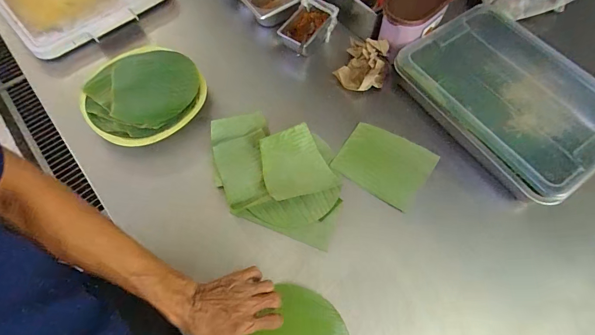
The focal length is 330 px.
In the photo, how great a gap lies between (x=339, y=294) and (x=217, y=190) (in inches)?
11.24

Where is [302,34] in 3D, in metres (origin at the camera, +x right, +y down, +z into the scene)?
(0.013, -0.318, 0.784)

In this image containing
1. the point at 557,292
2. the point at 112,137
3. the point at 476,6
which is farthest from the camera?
the point at 476,6

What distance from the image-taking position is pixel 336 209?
0.600 metres

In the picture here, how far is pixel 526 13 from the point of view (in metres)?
0.810

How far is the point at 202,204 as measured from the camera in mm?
611

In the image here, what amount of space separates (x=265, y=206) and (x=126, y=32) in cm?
59.0

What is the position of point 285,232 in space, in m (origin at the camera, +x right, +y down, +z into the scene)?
(-0.021, 0.117, 0.586)

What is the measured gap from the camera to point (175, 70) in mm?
711

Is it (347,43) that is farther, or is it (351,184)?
(347,43)

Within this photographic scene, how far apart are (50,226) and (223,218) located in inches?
10.64

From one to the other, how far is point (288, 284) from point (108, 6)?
2.634ft

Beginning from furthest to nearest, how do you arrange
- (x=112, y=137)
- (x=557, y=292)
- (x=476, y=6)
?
(x=476, y=6), (x=112, y=137), (x=557, y=292)

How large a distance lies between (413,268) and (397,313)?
0.254 feet

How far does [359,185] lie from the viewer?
621 millimetres

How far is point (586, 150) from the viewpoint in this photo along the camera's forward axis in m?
0.574

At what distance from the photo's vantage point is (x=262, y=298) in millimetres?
468

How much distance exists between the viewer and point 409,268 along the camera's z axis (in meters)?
0.554

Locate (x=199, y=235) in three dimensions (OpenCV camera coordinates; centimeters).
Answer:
(-17.4, 12.1, 58.2)

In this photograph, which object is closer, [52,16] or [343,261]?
[343,261]

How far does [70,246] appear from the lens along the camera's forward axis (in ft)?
1.221

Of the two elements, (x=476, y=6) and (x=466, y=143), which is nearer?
(x=466, y=143)

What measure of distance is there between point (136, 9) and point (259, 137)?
1.641 ft
